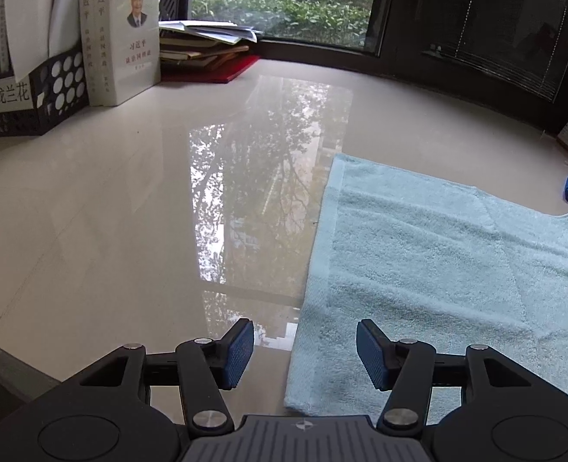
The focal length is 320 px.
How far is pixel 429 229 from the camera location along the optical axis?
27.6 cm

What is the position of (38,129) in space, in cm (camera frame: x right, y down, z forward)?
(-38.7, -16.3, 38.5)

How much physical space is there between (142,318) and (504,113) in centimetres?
104.8

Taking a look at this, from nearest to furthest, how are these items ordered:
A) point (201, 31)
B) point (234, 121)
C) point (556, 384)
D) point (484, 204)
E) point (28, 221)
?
point (556, 384) → point (28, 221) → point (484, 204) → point (234, 121) → point (201, 31)

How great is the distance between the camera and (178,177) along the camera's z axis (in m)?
0.31

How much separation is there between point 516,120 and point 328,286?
0.94m

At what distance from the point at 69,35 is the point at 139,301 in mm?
476

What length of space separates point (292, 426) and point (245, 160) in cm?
31.8

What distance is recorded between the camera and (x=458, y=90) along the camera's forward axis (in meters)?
0.78

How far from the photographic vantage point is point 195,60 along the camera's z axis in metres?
0.60

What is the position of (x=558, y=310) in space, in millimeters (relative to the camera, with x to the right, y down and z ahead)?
(246, 69, 209)

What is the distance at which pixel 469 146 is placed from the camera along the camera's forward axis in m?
0.48

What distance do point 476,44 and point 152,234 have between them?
3.112ft

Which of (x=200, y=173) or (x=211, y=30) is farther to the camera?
(x=211, y=30)

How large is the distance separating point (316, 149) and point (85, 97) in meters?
0.43

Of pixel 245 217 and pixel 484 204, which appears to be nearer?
pixel 245 217

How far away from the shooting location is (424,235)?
268 millimetres

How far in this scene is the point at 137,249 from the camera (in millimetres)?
234

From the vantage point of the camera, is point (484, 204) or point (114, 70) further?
point (114, 70)

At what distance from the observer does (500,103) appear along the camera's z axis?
2.512 ft

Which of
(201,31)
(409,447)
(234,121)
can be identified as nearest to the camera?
(409,447)

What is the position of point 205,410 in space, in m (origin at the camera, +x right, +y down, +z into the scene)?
(-0.018, 0.039, 0.063)

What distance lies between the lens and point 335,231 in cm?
26.3
